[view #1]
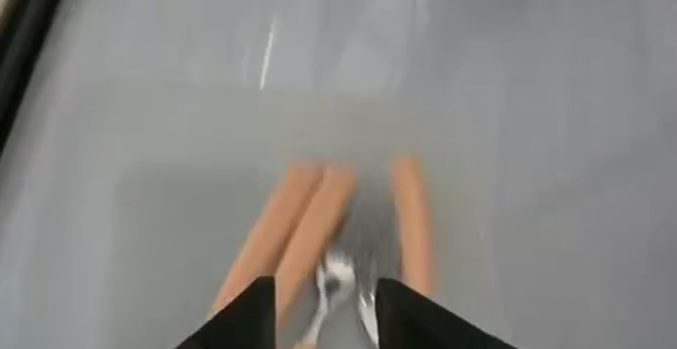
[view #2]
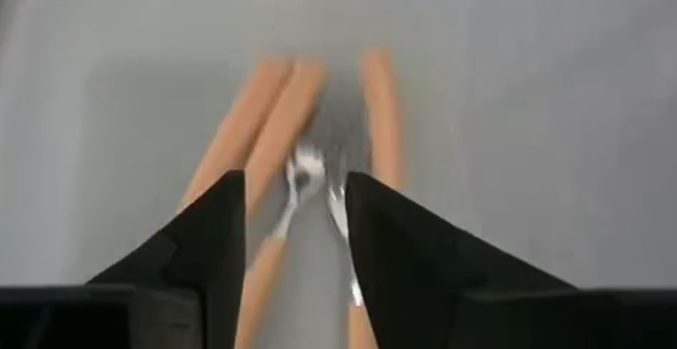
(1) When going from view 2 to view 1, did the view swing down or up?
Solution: up
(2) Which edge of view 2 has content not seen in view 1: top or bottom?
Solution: bottom
